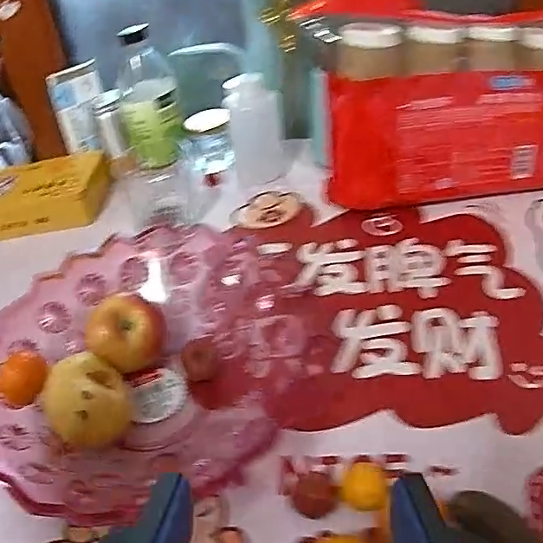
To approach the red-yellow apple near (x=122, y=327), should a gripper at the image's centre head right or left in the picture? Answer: Left.
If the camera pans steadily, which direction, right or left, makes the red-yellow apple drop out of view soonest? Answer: Right.
